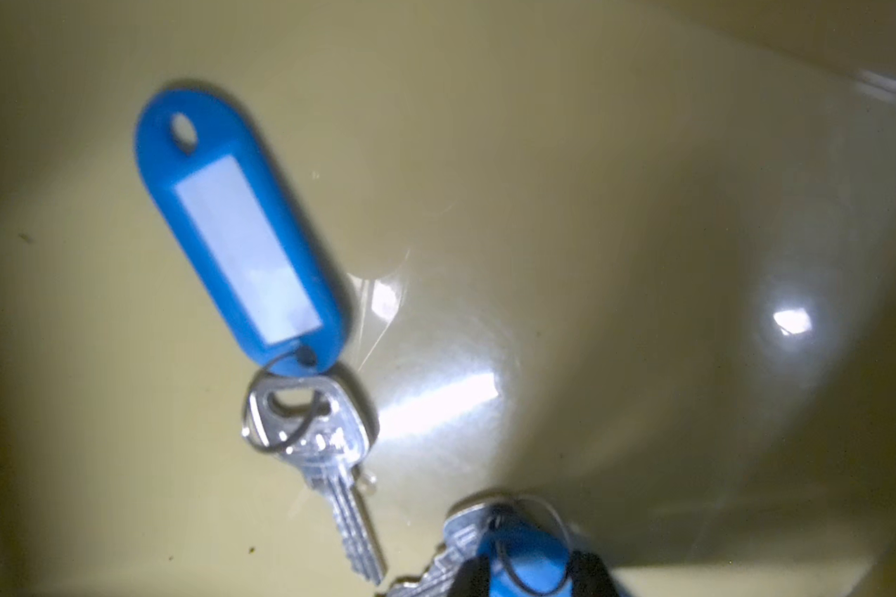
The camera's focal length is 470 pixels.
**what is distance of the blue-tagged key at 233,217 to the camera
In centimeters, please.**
8.0

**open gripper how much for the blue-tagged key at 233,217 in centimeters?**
2.1

